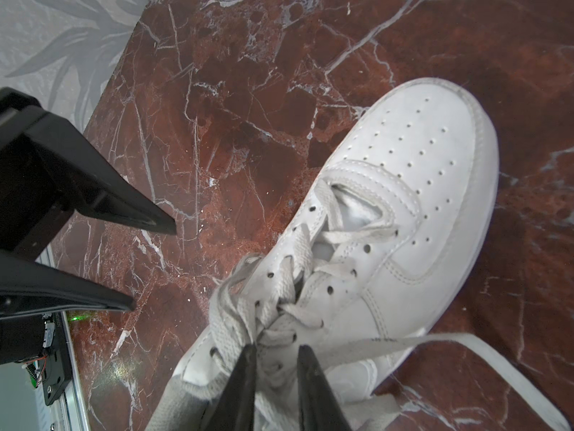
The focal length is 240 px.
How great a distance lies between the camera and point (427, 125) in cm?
12.6

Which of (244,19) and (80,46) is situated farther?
(80,46)

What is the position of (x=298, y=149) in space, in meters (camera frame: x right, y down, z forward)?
(0.009, -0.056, 0.225)

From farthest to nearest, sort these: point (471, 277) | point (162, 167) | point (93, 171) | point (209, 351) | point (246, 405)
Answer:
point (162, 167)
point (471, 277)
point (93, 171)
point (209, 351)
point (246, 405)

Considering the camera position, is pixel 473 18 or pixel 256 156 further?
pixel 256 156

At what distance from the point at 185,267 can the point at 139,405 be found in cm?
16.0

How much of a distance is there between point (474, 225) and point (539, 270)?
59mm

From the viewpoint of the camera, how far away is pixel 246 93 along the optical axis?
0.27m

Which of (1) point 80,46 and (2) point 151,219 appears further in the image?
(1) point 80,46

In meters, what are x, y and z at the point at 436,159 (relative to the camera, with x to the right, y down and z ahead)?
(0.072, -0.025, 0.122)

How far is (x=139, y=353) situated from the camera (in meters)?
0.28

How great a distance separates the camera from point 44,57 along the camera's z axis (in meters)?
0.42

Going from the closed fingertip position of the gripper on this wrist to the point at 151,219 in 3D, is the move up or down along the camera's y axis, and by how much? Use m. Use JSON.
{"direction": "up", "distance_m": 0.049}

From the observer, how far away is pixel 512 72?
160mm

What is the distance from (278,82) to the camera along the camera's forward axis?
0.816 ft

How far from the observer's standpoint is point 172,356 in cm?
25.8

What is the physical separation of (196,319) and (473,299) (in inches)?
9.31

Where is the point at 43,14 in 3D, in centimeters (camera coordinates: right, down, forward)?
(-41.4, -32.0, 39.2)

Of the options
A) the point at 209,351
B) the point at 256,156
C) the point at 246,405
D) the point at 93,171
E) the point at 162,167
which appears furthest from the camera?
the point at 162,167

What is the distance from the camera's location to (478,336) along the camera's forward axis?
0.482 feet

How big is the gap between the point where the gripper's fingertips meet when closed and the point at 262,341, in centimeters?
0.7

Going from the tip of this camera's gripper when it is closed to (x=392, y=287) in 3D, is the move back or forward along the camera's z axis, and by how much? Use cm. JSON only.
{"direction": "forward", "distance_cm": 2.4}

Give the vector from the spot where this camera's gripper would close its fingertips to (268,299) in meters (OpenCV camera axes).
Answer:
(-0.002, -0.016, 0.014)

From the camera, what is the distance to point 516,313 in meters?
0.14

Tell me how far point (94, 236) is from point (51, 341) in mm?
170

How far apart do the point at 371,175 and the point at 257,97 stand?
184 millimetres

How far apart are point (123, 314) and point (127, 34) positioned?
0.51m
